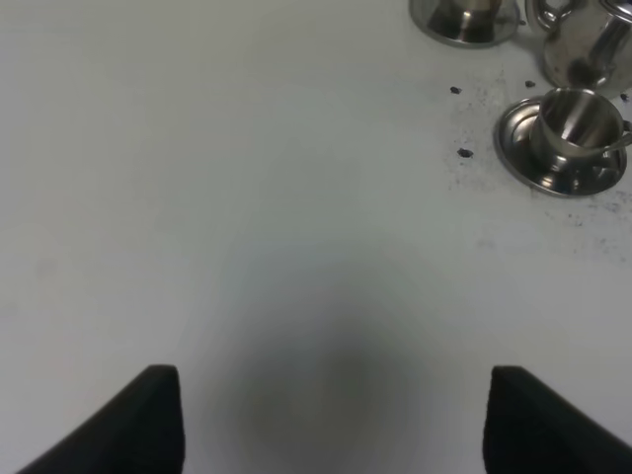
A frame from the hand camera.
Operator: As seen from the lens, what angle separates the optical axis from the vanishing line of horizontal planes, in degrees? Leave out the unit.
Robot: 58
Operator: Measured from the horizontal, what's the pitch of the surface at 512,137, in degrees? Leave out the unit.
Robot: 18
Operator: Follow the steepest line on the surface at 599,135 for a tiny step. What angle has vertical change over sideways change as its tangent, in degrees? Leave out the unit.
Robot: 51
